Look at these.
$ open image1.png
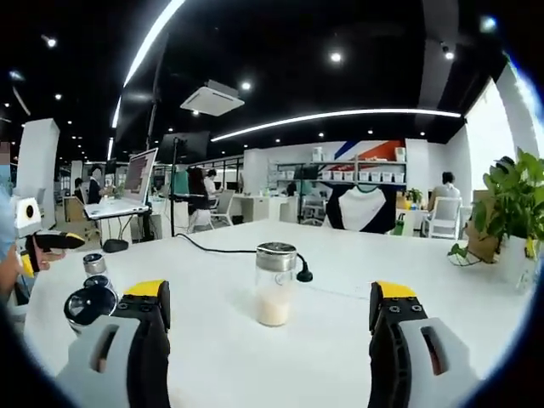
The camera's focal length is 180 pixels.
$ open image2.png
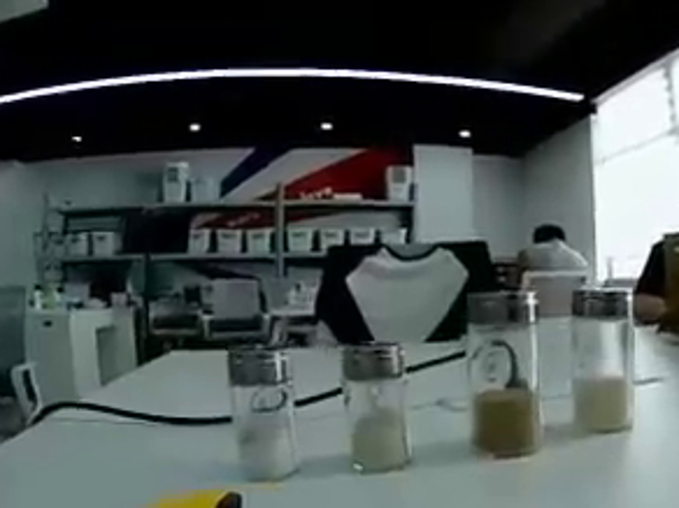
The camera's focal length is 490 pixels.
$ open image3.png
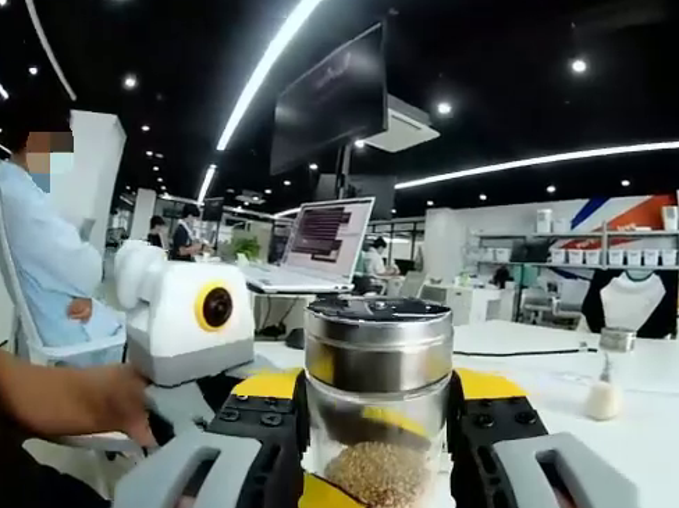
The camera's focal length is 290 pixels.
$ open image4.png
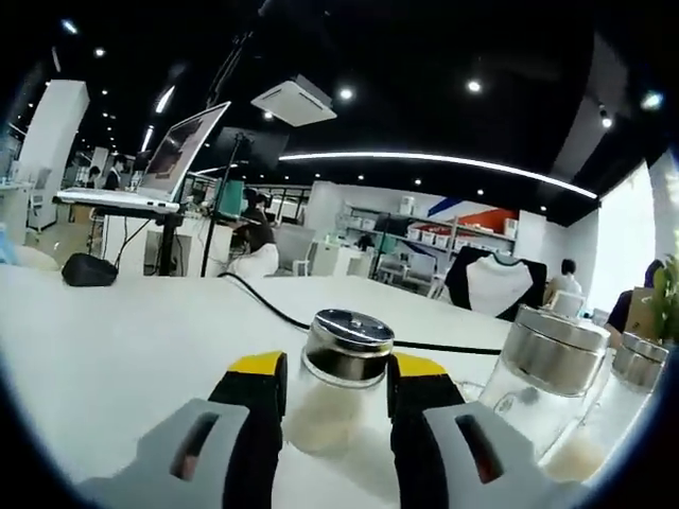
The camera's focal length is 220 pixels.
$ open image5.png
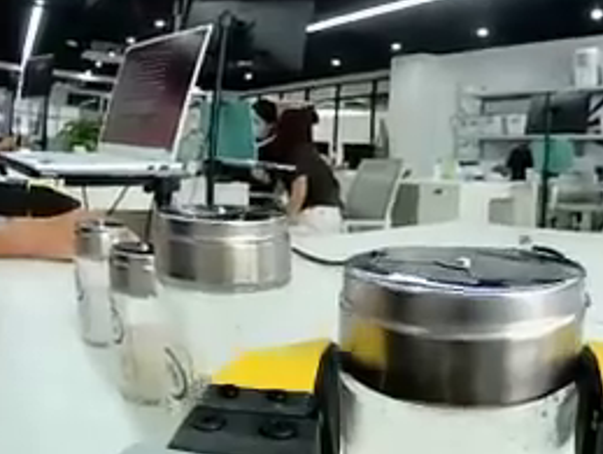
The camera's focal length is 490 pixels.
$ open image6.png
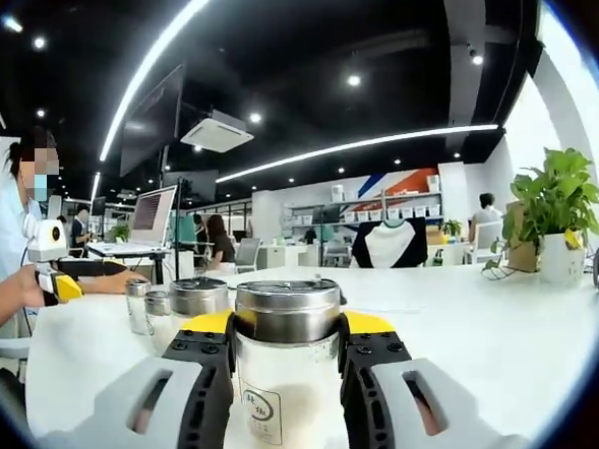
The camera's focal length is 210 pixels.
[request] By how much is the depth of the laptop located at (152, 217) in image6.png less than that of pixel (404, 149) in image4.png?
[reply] 3.12 m.
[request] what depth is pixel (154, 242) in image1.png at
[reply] 0.54 m.
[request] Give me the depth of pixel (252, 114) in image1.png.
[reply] 4.18 m.
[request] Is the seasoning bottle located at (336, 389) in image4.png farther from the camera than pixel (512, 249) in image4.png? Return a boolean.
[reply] False
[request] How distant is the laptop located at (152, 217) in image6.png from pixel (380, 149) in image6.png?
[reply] 4.98 m.
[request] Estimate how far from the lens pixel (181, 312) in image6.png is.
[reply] 0.14 m.
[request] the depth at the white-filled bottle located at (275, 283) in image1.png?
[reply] 0.21 m.
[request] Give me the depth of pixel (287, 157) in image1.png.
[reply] 5.44 m.
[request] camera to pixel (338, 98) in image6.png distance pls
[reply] 2.86 m.
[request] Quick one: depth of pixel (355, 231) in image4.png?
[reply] 5.52 m.
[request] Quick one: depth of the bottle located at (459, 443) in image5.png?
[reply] 0.09 m.
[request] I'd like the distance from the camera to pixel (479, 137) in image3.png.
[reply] 3.57 m.
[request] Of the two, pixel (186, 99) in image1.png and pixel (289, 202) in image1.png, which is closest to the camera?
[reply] Pixel (186, 99) in image1.png.
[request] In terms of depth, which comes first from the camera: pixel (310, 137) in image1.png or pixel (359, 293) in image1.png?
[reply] Pixel (359, 293) in image1.png.
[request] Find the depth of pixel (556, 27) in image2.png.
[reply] 3.25 m.
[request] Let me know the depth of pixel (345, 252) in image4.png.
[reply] 3.39 m.
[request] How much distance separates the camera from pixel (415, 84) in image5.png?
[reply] 5.47 m.
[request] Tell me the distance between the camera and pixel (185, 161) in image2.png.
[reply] 5.47 m.
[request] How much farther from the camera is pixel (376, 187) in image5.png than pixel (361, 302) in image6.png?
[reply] 2.22 m.
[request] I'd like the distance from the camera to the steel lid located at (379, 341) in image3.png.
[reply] 0.08 m.
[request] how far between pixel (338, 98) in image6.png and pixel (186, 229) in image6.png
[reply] 2.80 m.
